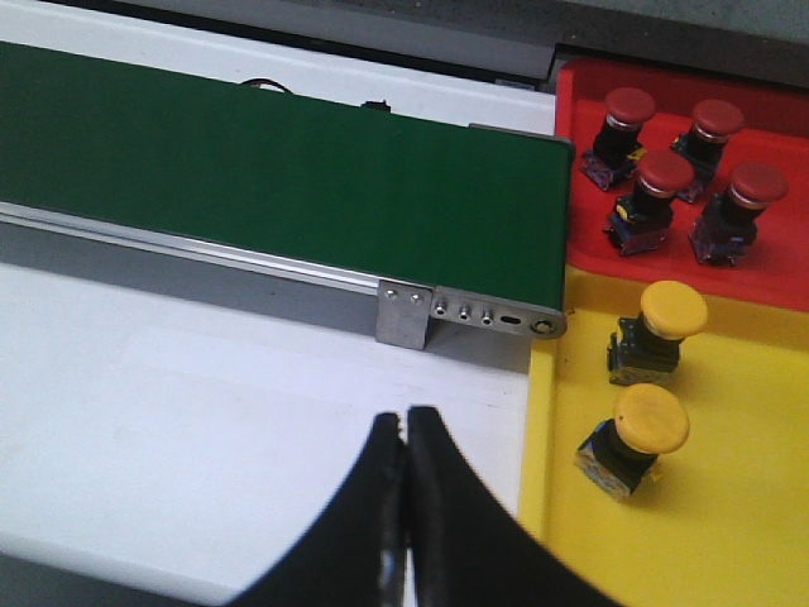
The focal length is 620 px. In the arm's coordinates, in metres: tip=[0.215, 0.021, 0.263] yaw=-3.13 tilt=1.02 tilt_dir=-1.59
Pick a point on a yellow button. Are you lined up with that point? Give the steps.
Yellow button: pixel (650, 416)
Where the gripper would land if lowered vertically: below the picture
Offset right in the picture ≈ 0.130 m
Offset up in the picture ≈ 0.098 m
Picture right, in the arm's axes = (cos(yaw), sin(yaw)) = (cos(-3.13), sin(-3.13)) = (-1.000, -0.012)
Picture up, in the arm's axes = (-sin(yaw), cos(yaw)) = (0.012, -1.000)
Move = offset right × picture right + offset up × picture up = 0.130 × (-1.000, -0.012) + 0.098 × (0.012, -1.000) = (-0.129, -0.100) m
Goal = tip + move = (0.215, 0.021) + (-0.129, -0.100) = (0.086, -0.079) m
Distance to move = √((-0.129)² + (-0.100)²) = 0.163 m
Lined up (within 0.02 m)? 0.163 ≥ 0.02, so no
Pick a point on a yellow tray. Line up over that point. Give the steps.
Yellow tray: pixel (714, 534)
Where the gripper would land if lowered vertically: below the picture
Offset right in the picture ≈ 0.185 m
Offset up in the picture ≈ 0.063 m
Picture right, in the arm's axes = (cos(yaw), sin(yaw)) = (cos(-3.13), sin(-3.13)) = (-1.000, -0.012)
Picture up, in the arm's axes = (-sin(yaw), cos(yaw)) = (0.012, -1.000)
Move = offset right × picture right + offset up × picture up = 0.185 × (-1.000, -0.012) + 0.063 × (0.012, -1.000) = (-0.184, -0.065) m
Goal = tip + move = (0.215, 0.021) + (-0.184, -0.065) = (0.031, -0.044) m
Distance to move = √((-0.184)² + (-0.065)²) = 0.195 m
Lined up already (within 0.02 m)? 0.195 ≥ 0.02, so no
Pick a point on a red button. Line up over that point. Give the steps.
Red button: pixel (630, 106)
Where the gripper would land if lowered vertically: below the picture
Offset right in the picture ≈ 0.177 m
Offset up in the picture ≈ 0.348 m
Picture right, in the arm's axes = (cos(yaw), sin(yaw)) = (cos(-3.13), sin(-3.13)) = (-1.000, -0.012)
Picture up, in the arm's axes = (-sin(yaw), cos(yaw)) = (0.012, -1.000)
Move = offset right × picture right + offset up × picture up = 0.177 × (-1.000, -0.012) + 0.348 × (0.012, -1.000) = (-0.173, -0.350) m
Goal = tip + move = (0.215, 0.021) + (-0.173, -0.350) = (0.042, -0.329) m
Distance to move = √((-0.173)² + (-0.350)²) = 0.390 m
Lined up already (within 0.02 m)? 0.390 ≥ 0.02, so no
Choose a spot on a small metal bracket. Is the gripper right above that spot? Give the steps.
Small metal bracket: pixel (402, 304)
Where the gripper would land if lowered vertically: below the picture
Offset right in the picture ≈ 0.005 m
Offset up in the picture ≈ 0.183 m
Picture right, in the arm's axes = (cos(yaw), sin(yaw)) = (cos(-3.13), sin(-3.13)) = (-1.000, -0.012)
Picture up, in the arm's axes = (-sin(yaw), cos(yaw)) = (0.012, -1.000)
Move = offset right × picture right + offset up × picture up = 0.005 × (-1.000, -0.012) + 0.183 × (0.012, -1.000) = (-0.003, -0.183) m
Goal = tip + move = (0.215, 0.021) + (-0.003, -0.183) = (0.212, -0.162) m
Distance to move = √((-0.003)² + (-0.183)²) = 0.183 m
Lined up (within 0.02 m)? 0.183 ≥ 0.02, so no
